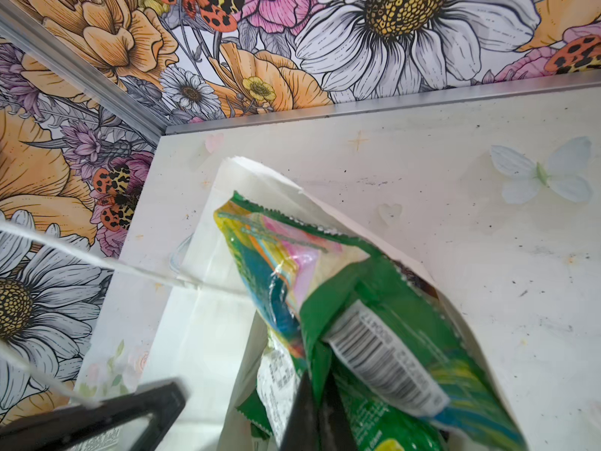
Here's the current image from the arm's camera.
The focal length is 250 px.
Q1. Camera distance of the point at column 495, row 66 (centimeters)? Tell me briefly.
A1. The point at column 495, row 66 appears at a camera distance of 36 cm.

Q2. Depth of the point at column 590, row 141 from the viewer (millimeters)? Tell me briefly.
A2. The point at column 590, row 141 has a depth from the camera of 291 mm.

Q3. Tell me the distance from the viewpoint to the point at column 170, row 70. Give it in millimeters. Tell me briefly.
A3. The camera sees the point at column 170, row 70 at a depth of 526 mm.

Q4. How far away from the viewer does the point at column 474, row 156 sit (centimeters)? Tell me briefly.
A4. Along the camera's viewing axis, the point at column 474, row 156 is 34 cm out.

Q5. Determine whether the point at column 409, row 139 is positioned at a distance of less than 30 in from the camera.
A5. Yes

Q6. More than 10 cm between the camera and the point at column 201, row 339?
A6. Yes

